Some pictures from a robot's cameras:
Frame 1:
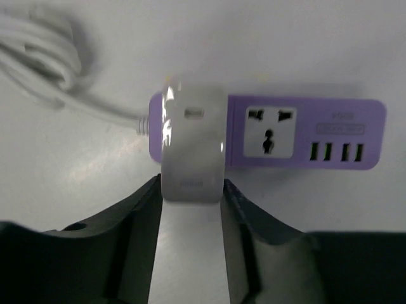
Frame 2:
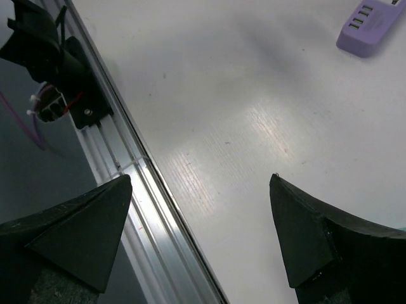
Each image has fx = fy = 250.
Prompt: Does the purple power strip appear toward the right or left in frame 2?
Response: Right.

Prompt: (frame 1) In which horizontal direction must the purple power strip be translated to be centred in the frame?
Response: Left.

